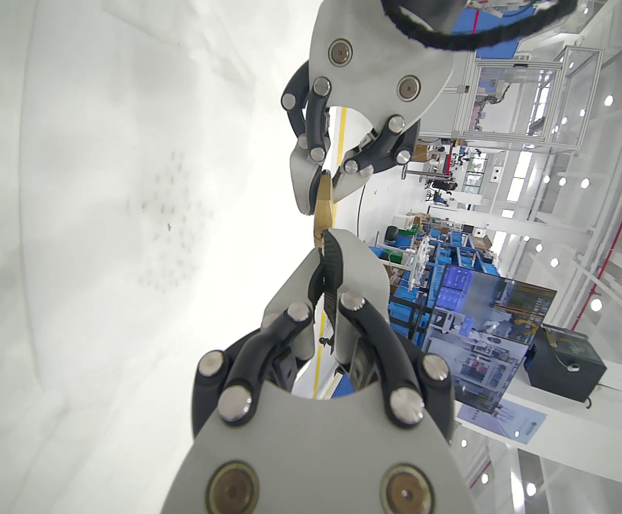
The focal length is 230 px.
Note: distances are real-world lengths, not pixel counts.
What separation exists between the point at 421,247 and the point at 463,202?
4186 millimetres

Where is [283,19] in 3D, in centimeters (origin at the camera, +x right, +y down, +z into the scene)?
(-4.3, -30.6, 29.5)

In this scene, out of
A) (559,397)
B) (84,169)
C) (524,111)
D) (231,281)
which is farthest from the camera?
(559,397)

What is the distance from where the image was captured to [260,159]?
32.6 centimetres

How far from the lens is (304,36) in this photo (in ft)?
1.111

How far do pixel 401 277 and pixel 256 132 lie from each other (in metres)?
3.121

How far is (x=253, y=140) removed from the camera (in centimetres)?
30.8

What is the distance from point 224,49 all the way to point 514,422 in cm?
500.0

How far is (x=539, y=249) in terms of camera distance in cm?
499.6

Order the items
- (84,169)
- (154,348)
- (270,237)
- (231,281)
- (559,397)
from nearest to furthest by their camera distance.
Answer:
(84,169)
(154,348)
(231,281)
(270,237)
(559,397)

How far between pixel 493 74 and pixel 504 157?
12.753 feet

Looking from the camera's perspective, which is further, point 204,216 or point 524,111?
point 524,111

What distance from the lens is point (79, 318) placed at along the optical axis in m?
0.188

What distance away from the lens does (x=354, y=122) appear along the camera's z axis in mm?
2086

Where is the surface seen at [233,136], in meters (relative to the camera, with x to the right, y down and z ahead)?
(-0.099, -0.134, 0.280)

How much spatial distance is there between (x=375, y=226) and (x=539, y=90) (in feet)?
7.439

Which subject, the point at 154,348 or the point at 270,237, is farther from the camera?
the point at 270,237

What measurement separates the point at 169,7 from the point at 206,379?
11.68 inches

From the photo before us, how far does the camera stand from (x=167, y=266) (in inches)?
9.78

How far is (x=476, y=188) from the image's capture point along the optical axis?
221.84 inches

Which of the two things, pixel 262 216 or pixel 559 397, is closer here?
pixel 262 216

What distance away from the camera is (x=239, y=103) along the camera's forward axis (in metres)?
0.275

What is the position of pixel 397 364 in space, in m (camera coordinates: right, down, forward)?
(0.024, 0.034, 0.065)
